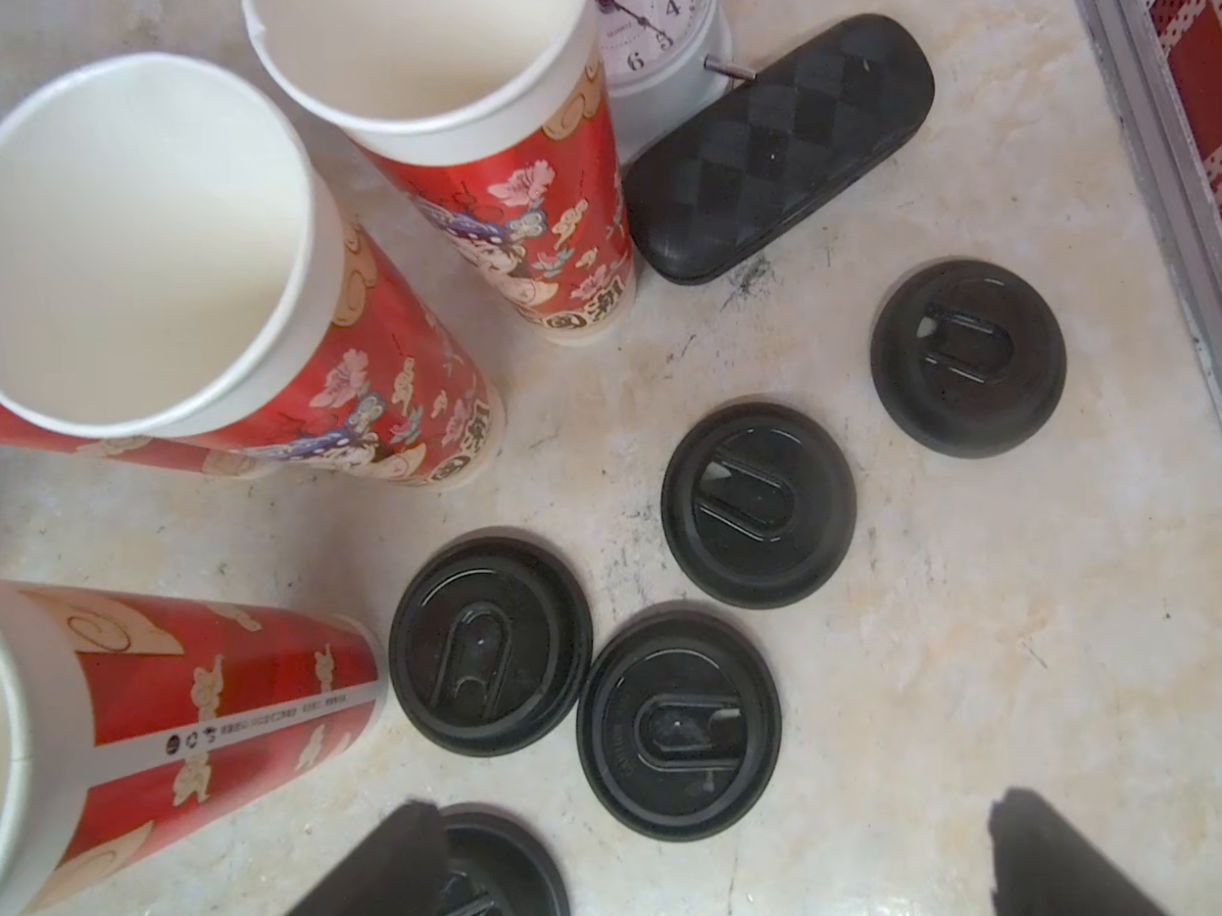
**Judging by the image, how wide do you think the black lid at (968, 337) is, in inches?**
~3.4 in

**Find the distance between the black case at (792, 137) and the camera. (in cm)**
~30.2 cm

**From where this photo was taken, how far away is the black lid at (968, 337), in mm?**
~302 mm

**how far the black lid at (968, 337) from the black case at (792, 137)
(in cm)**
~11.8 cm

